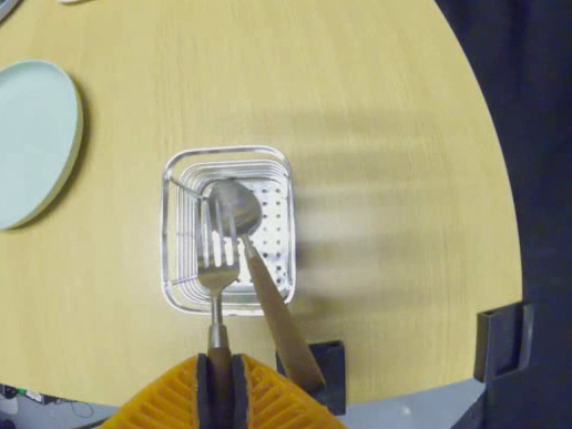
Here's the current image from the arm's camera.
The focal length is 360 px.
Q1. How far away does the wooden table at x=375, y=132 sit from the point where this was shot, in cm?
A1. About 31.5 cm.

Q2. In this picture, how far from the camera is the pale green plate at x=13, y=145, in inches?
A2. About 12.1 in.

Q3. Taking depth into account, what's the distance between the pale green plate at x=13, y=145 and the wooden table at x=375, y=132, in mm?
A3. About 384 mm.

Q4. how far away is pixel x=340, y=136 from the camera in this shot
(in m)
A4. About 0.315 m.

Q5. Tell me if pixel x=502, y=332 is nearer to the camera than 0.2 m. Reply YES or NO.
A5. NO.

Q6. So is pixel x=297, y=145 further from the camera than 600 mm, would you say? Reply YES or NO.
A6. NO.

